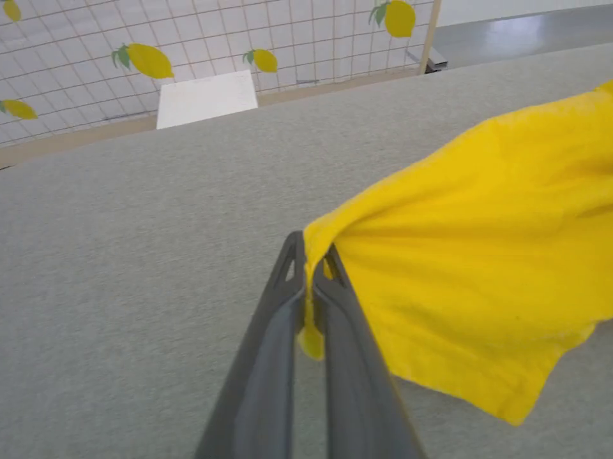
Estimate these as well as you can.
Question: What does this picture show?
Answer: A gripper with two dark fingers is holding the edge of a bright yellow piece of fabric above a grey surface.

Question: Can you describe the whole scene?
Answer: Two dark gripper fingers reach up from the bottom of the view and pinch a yellow cloth that spreads out to the right over a plain grey surface. Along the back is a white material with a dark grid and yellow lemon shapes with green leaves. A plain white rectangular piece lies near the back edge of the grey surface.

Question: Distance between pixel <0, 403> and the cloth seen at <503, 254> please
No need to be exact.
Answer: 11 inches

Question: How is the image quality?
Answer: The lighting is even, but the picture is a little soft, especially on the gripper fingers close to the camera.

